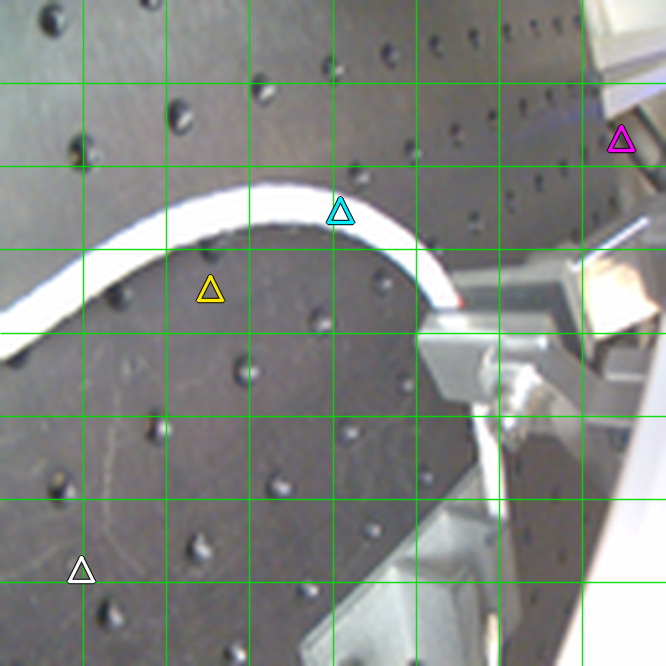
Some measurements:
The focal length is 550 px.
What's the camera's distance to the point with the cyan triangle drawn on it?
13.1 centimetres
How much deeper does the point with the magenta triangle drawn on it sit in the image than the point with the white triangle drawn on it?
56.8 centimetres
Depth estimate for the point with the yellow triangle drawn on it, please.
12.8 centimetres
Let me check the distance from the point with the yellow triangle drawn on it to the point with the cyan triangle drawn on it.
3.4 centimetres
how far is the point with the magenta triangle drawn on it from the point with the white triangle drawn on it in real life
76.7 centimetres
